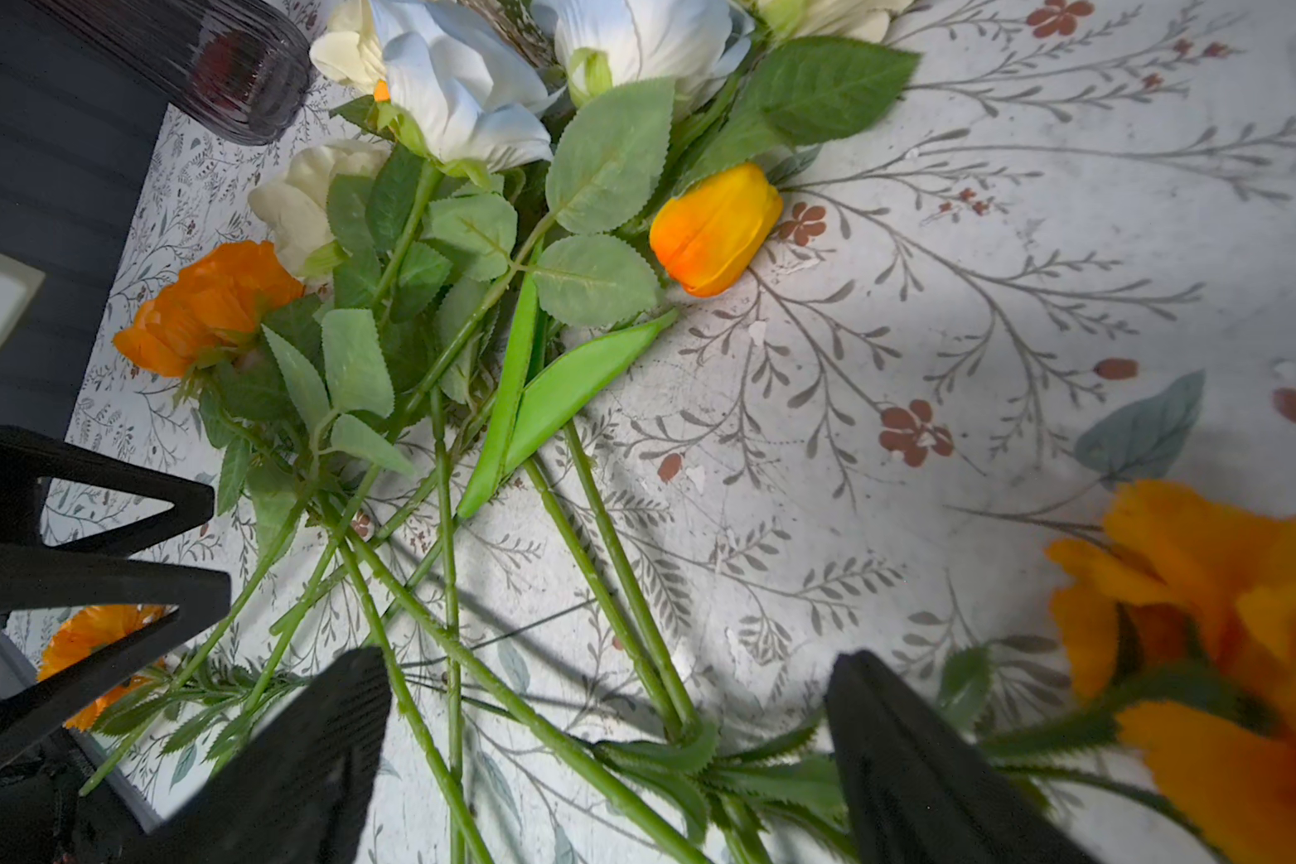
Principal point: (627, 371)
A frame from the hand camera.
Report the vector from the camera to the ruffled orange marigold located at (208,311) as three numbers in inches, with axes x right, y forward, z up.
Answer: (-9.5, 13.1, 1.1)
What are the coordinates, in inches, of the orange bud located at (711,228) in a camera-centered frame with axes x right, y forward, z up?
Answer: (1.3, 7.2, 1.6)
